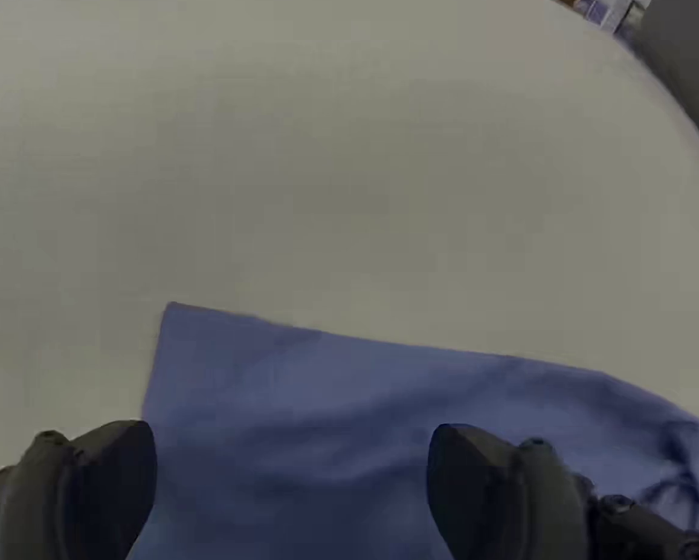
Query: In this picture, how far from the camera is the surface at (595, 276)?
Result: Close to 8.1 inches.
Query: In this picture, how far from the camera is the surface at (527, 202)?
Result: Close to 8.4 inches.
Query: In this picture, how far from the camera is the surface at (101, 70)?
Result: Close to 7.5 inches.
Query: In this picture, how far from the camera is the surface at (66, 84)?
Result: Close to 7.1 inches.
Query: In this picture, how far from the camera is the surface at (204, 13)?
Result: Close to 9.5 inches.
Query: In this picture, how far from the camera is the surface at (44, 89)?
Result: Close to 6.9 inches.
